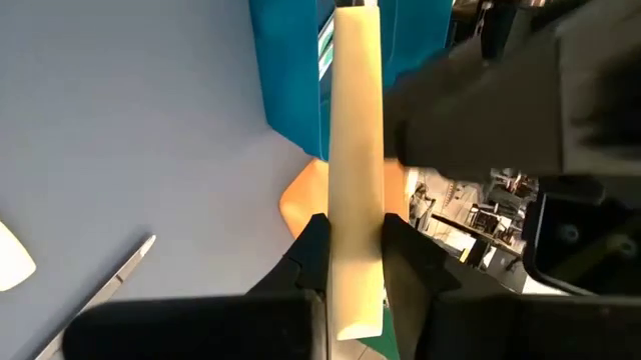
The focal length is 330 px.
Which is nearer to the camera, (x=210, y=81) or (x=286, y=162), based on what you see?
(x=210, y=81)

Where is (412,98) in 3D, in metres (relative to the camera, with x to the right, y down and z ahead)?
(0.031, -0.028, 0.110)

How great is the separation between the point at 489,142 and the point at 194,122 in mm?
212

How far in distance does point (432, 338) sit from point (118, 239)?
0.23m

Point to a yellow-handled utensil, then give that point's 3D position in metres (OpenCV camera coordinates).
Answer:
(356,140), at (0.010, -0.012, 0.094)

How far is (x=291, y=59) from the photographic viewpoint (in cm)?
23.2

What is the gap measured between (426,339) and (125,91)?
205 mm

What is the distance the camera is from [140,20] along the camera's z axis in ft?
0.60

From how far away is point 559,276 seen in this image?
0.14 meters

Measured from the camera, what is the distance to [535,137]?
6.9cm

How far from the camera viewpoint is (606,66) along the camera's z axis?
0.227ft

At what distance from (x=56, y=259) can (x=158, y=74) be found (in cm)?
12.8

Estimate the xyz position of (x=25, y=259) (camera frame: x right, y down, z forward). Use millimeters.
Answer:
(-158, 42, 173)

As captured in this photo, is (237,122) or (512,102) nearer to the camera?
(512,102)

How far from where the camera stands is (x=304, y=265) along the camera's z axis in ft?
0.23

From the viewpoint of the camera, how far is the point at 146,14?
0.19m

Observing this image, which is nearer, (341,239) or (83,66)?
(341,239)

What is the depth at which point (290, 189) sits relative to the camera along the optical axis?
35.5 centimetres
